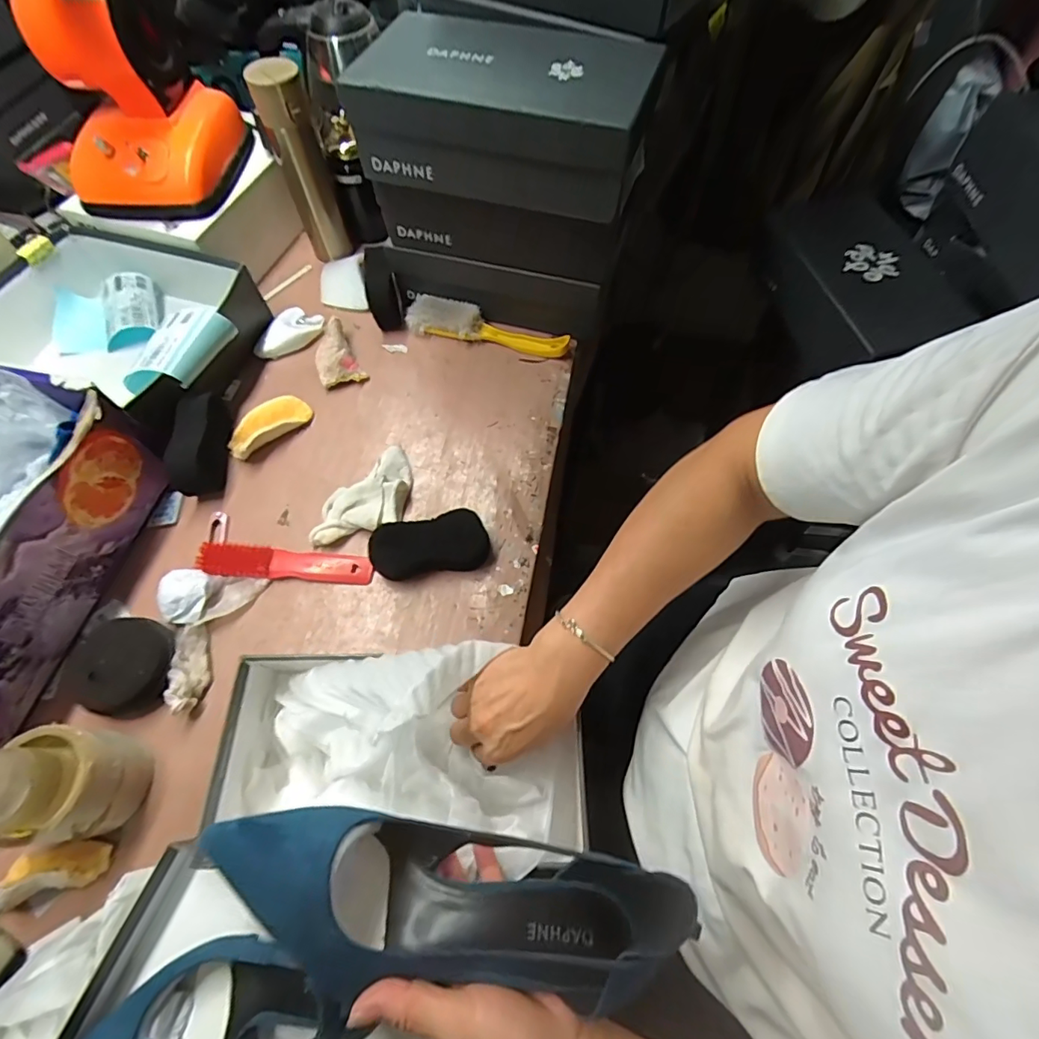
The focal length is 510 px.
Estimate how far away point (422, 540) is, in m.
0.55
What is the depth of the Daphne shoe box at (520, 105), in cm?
55.5
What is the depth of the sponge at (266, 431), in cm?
64.9
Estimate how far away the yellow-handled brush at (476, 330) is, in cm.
71.5
